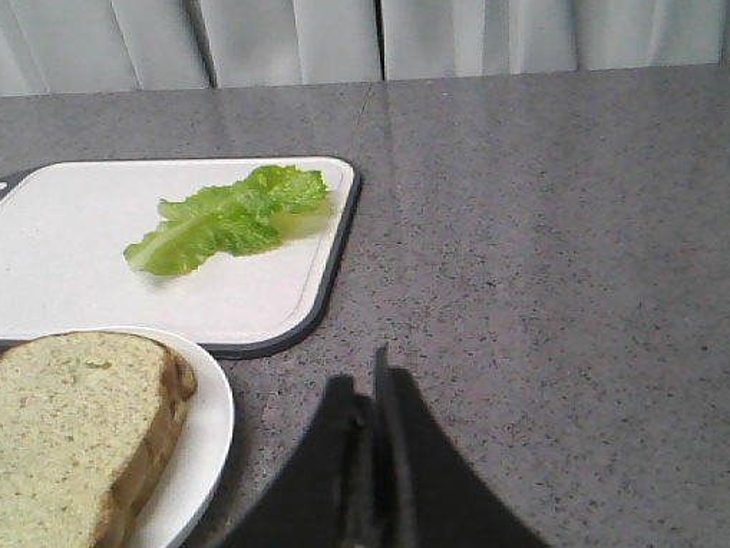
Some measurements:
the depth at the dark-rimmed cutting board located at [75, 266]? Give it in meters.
0.511
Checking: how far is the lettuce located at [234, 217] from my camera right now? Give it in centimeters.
51.2
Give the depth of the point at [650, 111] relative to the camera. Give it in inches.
24.9
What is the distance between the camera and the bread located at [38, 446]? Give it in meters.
0.331
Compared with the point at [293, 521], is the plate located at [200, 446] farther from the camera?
yes
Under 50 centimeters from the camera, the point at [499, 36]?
no
